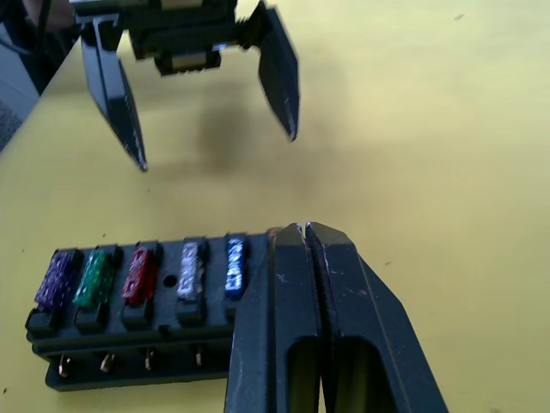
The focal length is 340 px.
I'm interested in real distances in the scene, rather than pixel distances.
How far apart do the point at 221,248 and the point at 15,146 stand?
0.201 metres

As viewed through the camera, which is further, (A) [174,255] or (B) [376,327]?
(A) [174,255]

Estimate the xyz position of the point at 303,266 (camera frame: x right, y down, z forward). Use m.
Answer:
(0.006, 0.013, 0.071)

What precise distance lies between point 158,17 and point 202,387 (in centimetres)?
17.3

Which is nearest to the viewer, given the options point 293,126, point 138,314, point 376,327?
point 376,327

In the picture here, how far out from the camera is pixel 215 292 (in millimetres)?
127

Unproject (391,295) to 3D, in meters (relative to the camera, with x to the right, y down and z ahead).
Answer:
(0.023, 0.018, 0.067)

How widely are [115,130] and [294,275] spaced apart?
12.9cm

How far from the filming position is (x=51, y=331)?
0.121 meters

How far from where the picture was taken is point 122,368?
0.426 feet

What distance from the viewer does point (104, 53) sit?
0.161m

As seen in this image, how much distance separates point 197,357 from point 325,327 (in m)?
0.083

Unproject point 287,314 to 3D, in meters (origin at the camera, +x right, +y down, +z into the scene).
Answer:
(0.002, 0.020, 0.061)

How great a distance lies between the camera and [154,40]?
0.172 metres

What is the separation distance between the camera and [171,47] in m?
0.177

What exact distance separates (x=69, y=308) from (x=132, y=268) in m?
0.028

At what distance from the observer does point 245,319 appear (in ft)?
0.207

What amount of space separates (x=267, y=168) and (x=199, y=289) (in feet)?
0.302

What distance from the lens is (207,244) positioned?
0.139 meters

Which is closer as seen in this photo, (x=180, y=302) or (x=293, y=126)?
(x=180, y=302)

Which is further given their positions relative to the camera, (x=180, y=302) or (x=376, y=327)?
(x=180, y=302)

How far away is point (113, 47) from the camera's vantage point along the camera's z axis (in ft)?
0.537

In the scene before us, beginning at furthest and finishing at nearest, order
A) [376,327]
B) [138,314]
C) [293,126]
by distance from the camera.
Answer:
[293,126]
[138,314]
[376,327]
